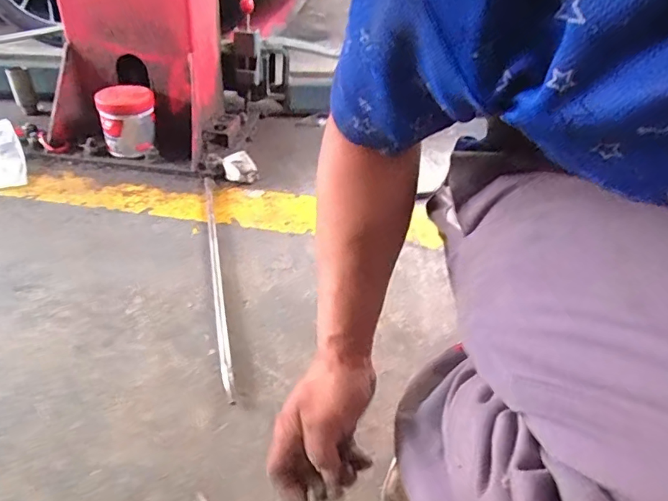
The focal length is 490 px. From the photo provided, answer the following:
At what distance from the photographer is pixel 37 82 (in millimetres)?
1092

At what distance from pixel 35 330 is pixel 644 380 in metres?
0.677

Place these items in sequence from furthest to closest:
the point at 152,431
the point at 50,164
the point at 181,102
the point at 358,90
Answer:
the point at 181,102
the point at 50,164
the point at 152,431
the point at 358,90

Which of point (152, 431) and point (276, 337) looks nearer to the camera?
point (152, 431)

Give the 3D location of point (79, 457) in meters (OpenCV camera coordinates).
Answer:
(-0.267, 0.218, 0.490)

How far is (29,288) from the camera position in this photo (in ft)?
2.228

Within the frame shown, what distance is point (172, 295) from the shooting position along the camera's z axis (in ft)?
2.283

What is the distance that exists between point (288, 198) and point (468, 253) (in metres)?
0.603

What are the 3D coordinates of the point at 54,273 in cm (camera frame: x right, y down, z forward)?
(-42.5, 3.4, 70.7)

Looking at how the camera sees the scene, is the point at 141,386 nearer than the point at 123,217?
Yes

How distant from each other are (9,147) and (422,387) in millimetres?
941

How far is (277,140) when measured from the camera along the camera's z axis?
1137 mm

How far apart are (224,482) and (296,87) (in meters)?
0.975

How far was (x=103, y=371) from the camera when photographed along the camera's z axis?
0.580 m

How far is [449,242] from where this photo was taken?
1.360 feet

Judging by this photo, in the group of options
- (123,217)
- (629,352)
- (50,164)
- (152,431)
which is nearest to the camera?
(629,352)

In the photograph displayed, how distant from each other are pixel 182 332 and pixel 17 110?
0.848m

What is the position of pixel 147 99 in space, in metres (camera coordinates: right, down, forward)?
(-0.368, -0.297, 0.931)

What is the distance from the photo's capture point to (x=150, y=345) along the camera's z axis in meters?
0.619

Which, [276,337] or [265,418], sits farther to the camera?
[276,337]

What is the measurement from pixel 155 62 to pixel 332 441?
2.763 ft

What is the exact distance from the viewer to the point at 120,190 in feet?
2.946

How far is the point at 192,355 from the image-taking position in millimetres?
616
